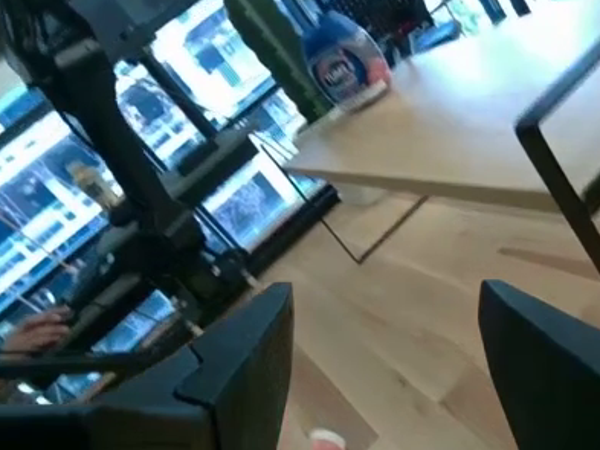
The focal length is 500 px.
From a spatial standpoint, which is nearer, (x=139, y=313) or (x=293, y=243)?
(x=293, y=243)

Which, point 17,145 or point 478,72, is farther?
point 17,145

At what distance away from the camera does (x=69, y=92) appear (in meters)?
0.603

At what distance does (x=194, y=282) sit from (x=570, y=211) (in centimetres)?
64.6

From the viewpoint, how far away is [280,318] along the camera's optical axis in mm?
88

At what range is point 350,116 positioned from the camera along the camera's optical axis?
518 mm

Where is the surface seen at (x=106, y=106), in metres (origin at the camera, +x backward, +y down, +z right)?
(-0.636, -0.148, -0.239)

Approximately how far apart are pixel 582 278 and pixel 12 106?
3.524 m

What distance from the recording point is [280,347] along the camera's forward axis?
0.292 ft

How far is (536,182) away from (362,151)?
8.09 inches

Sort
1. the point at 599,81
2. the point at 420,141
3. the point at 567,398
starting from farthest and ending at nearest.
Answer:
the point at 420,141 → the point at 599,81 → the point at 567,398

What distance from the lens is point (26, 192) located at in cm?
329.9

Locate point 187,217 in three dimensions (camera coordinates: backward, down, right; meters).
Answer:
(-0.739, -0.011, -0.162)

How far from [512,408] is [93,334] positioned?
3.674ft

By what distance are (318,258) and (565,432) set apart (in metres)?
0.617

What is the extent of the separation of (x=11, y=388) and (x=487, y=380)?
40.15 inches

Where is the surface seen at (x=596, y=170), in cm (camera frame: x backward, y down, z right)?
(-16.6, -2.0, 10.6)

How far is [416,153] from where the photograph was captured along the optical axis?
11.84 inches

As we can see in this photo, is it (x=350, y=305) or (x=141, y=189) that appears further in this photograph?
(x=141, y=189)

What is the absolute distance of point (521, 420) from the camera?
0.084m

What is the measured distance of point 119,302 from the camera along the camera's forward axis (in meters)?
1.097

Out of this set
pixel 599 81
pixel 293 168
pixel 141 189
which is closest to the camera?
pixel 599 81

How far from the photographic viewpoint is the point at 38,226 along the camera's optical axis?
335.5cm
